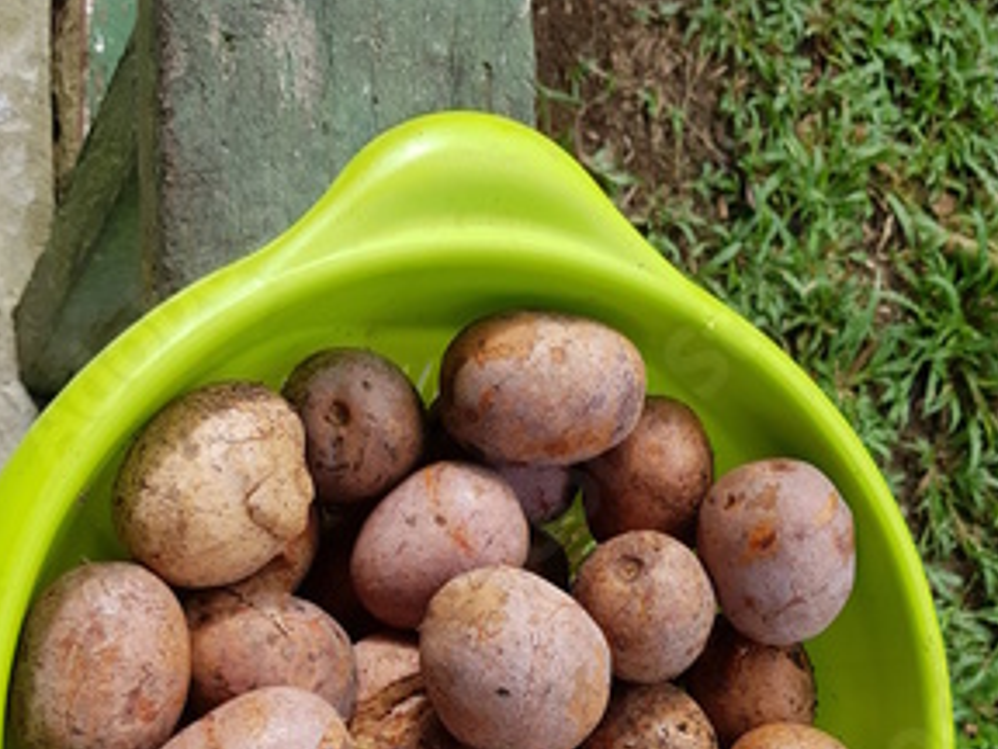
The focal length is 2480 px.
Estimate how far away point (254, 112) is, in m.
0.674
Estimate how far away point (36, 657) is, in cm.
59.6
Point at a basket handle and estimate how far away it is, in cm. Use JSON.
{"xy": [459, 195], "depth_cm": 61.4}
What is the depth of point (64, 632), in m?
0.595
